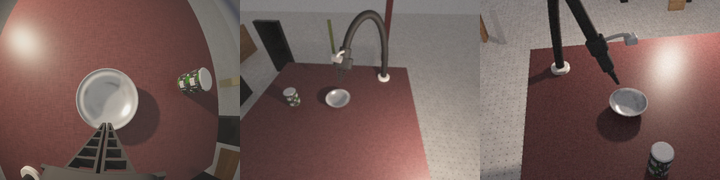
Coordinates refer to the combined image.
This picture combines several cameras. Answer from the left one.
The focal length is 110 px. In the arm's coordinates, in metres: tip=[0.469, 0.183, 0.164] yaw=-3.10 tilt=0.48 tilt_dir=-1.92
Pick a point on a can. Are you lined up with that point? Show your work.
Can: pixel (195, 81)
Going straight down, the gripper lands at: (103, 116)
Gap right in the picture ≈ 0.258 m
Gap up in the picture ≈ 0.090 m
Picture right, in the arm's axes = (cos(yaw), sin(yaw)) = (cos(-3.10), sin(-3.10)) = (-0.999, -0.042)
Picture up, in the arm's axes = (-sin(yaw), cos(yaw)) = (0.042, -0.999)
Move = gap right × picture right + gap up × picture up = 0.258 × (-0.999, -0.042) + 0.090 × (0.042, -0.999) = (-0.254, -0.101) m
Goal = tip + move = (0.469, 0.183) + (-0.254, -0.101) = (0.215, 0.082) m
Length of the move = √((-0.254)² + (-0.101)²) = 0.273 m
Lined up (within 0.02 m)? 0.273 ≥ 0.02, so no
